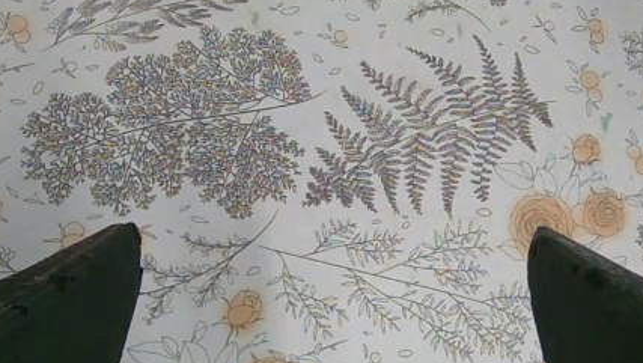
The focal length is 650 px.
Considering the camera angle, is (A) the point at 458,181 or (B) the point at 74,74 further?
(A) the point at 458,181

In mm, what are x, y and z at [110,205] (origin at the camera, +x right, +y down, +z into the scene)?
(-108, 12, 336)

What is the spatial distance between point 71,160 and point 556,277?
275 mm

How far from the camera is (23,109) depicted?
1.106 feet

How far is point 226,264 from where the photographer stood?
1.115 feet

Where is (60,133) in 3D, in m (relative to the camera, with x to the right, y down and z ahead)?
(-0.135, -0.025, 0.338)

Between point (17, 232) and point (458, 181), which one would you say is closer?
point (17, 232)

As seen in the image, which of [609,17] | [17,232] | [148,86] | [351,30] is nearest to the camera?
[17,232]

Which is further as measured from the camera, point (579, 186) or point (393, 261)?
point (579, 186)

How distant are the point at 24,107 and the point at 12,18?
5.0cm

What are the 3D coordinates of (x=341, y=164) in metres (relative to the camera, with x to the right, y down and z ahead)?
(0.011, -0.009, 0.357)

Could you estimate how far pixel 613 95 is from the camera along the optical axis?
15.35 inches

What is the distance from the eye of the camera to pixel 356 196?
35.6cm

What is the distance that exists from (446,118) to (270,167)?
0.346 feet

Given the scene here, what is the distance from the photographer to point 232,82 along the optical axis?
1.168 feet

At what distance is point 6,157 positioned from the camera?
13.08 inches

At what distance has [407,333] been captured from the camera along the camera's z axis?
1.142 feet

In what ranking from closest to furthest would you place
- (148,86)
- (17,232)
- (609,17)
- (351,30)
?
(17,232) → (148,86) → (351,30) → (609,17)

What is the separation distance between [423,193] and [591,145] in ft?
0.361

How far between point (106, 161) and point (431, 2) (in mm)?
207

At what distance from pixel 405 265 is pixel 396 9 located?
149mm

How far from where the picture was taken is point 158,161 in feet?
1.126

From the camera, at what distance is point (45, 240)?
0.329m
